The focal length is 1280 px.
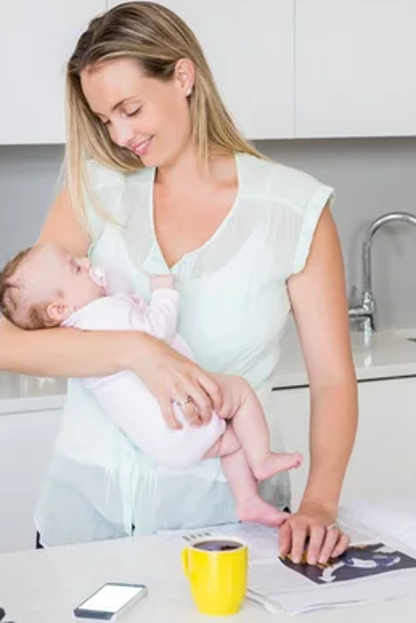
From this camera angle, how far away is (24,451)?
299 centimetres

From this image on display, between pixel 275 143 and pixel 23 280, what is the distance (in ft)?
6.18

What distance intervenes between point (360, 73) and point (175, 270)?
1.57m

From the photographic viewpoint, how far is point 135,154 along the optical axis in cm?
210

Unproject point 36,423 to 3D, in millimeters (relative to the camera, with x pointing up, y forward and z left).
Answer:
(-262, 2997, 403)

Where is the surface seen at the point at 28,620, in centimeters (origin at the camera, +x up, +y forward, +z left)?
(-37, 153, 22)

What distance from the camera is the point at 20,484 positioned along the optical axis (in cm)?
299

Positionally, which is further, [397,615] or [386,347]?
[386,347]

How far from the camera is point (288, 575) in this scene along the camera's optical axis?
1666mm

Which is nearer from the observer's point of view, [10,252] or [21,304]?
[21,304]

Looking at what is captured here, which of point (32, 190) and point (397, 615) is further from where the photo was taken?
point (32, 190)

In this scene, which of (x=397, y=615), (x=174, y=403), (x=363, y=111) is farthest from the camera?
(x=363, y=111)

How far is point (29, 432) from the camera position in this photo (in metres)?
2.99

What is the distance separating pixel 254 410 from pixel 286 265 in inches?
9.6

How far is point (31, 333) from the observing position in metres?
1.95

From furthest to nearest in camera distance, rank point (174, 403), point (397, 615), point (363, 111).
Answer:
point (363, 111)
point (174, 403)
point (397, 615)

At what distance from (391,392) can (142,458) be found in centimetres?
143

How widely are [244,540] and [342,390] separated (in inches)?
12.2

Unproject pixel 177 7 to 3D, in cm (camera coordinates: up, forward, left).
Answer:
(77, 321, 8)

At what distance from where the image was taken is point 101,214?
2082mm

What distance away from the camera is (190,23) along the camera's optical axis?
324cm

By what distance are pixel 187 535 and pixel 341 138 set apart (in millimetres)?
2233

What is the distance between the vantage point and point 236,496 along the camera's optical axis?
1937mm
